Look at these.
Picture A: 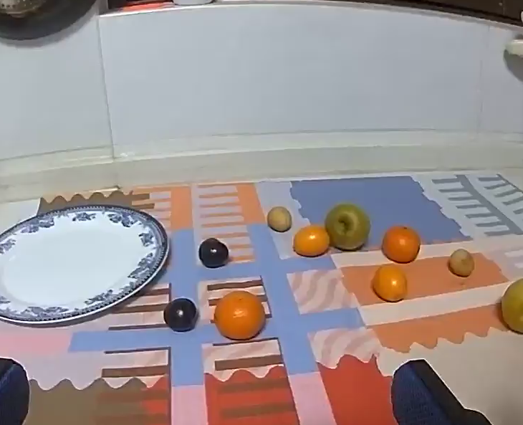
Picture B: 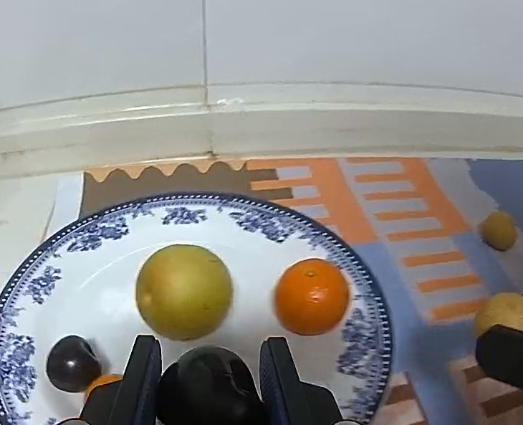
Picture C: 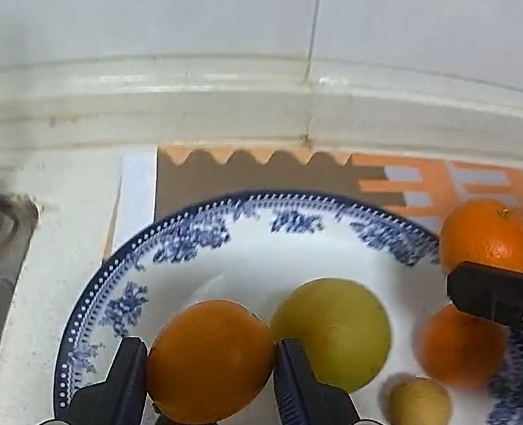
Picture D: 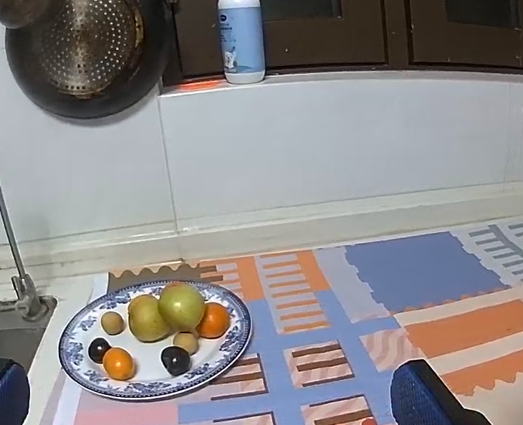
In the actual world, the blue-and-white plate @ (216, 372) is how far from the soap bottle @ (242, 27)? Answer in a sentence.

The segment joining the blue-and-white plate @ (216, 372) and the soap bottle @ (242, 27) has a length of 43.9 cm.

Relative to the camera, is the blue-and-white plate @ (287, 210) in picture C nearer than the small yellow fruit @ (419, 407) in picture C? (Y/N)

N

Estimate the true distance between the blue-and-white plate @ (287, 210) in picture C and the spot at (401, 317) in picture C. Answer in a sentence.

Going straight from the blue-and-white plate @ (287, 210) in picture C to the spot at (401, 317) in picture C covers 8.6 cm.

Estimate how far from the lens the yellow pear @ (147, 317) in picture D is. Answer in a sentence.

The yellow pear @ (147, 317) in picture D has a depth from the camera of 44.6 cm.

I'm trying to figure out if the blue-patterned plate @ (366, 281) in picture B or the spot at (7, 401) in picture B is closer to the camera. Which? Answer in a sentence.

Of the two, the blue-patterned plate @ (366, 281) in picture B and the spot at (7, 401) in picture B, the one nearest the camera is the spot at (7, 401) in picture B.

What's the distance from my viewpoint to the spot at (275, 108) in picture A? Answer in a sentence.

The range from the camera to the spot at (275, 108) in picture A is 60.4 cm.

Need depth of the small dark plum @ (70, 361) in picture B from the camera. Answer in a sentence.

The small dark plum @ (70, 361) in picture B lies at roughly 18.1 cm from the camera.

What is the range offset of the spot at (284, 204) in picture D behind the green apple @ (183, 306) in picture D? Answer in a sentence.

The depth of the spot at (284, 204) in picture D minus the depth of the green apple @ (183, 306) in picture D comes out to 23.2 cm.

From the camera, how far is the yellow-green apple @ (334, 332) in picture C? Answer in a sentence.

The yellow-green apple @ (334, 332) in picture C sits 14.9 cm from the camera.

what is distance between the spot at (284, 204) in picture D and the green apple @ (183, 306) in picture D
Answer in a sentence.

The distance separating the spot at (284, 204) in picture D and the green apple @ (183, 306) in picture D is roughly 27.9 cm.

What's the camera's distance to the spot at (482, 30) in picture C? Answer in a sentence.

The spot at (482, 30) in picture C lies at roughly 29.4 cm from the camera.

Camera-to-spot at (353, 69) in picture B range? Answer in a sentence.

The camera sees the spot at (353, 69) in picture B at a depth of 37.7 cm.

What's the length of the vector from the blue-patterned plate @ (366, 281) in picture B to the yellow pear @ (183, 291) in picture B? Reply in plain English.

Straight-line distance, the blue-patterned plate @ (366, 281) in picture B to the yellow pear @ (183, 291) in picture B: 10.9 cm.

